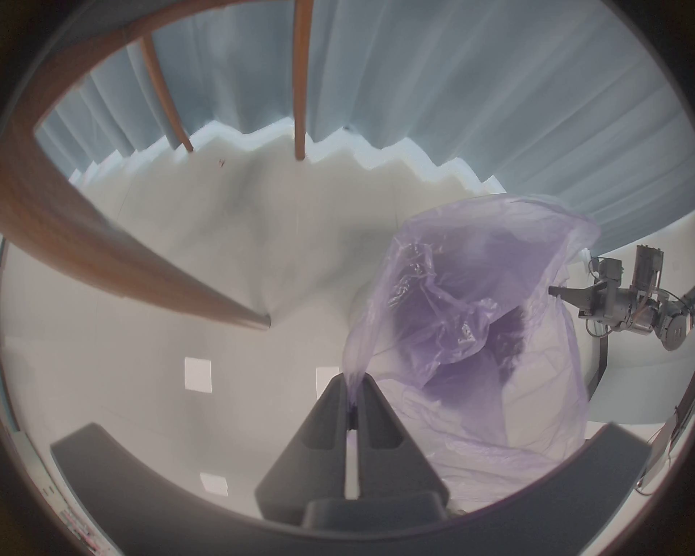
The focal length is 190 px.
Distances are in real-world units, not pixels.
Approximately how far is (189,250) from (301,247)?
10.45 inches

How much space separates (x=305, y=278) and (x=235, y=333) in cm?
19.1

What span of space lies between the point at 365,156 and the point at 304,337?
0.514 m

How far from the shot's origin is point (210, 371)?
32.6 centimetres

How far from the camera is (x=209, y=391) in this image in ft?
1.036

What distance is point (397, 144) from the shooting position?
53.3cm

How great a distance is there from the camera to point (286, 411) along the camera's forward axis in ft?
1.119

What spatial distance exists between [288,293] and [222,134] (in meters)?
0.544

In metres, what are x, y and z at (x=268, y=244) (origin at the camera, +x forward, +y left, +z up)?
(0.386, 0.173, 0.075)

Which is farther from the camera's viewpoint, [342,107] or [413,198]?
[413,198]

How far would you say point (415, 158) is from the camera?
54.2cm

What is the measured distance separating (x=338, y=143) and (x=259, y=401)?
27.45 inches

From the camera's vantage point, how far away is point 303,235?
0.406 meters

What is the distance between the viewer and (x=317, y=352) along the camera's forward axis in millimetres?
368

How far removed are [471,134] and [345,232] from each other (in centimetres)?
45.6

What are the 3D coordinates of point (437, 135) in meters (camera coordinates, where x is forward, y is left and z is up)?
(0.442, -0.267, 0.426)

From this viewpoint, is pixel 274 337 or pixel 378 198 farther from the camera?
pixel 378 198

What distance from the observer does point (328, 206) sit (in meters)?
0.434

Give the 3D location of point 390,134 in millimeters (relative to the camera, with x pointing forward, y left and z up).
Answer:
(438, -120, 403)

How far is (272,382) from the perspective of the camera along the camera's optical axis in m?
0.345
